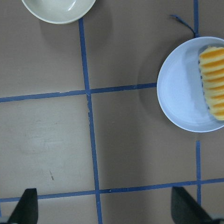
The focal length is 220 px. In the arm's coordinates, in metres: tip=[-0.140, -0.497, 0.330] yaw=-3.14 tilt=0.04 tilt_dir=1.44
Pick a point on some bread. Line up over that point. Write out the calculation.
Bread: at (219, 82)
Going straight down, the gripper lands at: (92, 117)
Error right in the picture ≈ 0.258 m
Error up in the picture ≈ 0.080 m
Picture right, in the arm's axes = (cos(yaw), sin(yaw)) = (cos(-3.14), sin(-3.14)) = (-1.000, -0.002)
Picture up, in the arm's axes = (-sin(yaw), cos(yaw)) = (0.002, -1.000)
Move = error right · picture right + error up · picture up = 0.258 · (-1.000, -0.002) + 0.080 · (0.002, -1.000) = (-0.258, -0.081) m
Target = tip + move = (-0.140, -0.497) + (-0.258, -0.081) = (-0.398, -0.578) m
Length of the move = √((-0.258)² + (-0.081)²) = 0.270 m
Lined up to begin with (within 0.02 m)? 0.270 ≥ 0.02, so no
